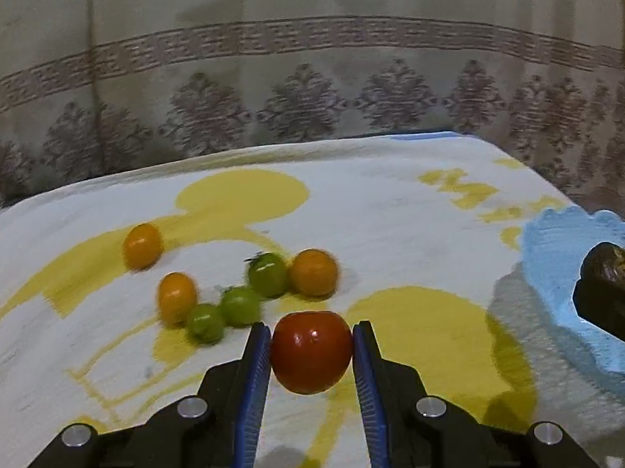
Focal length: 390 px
Question: If you read the photo like a line of Hebrew text, does the cloth at <32, 331> come before or after the middle?
Answer: after

Question: If the camera turned toward the cloth at <32, 331> and badly overshot, from which edge of the view would the cloth at <32, 331> leave, right or left?
Answer: right

Question: Subtracting the camera distance of the green tomato at <268, 269> from that of the red tomato at <309, 348>, is the result negative or positive?
Answer: negative

Question: If they were matching objects, which would take up more pixels in this wrist-camera shot, the green tomato at <268, 269> or the red tomato at <309, 348>?
Answer: the red tomato

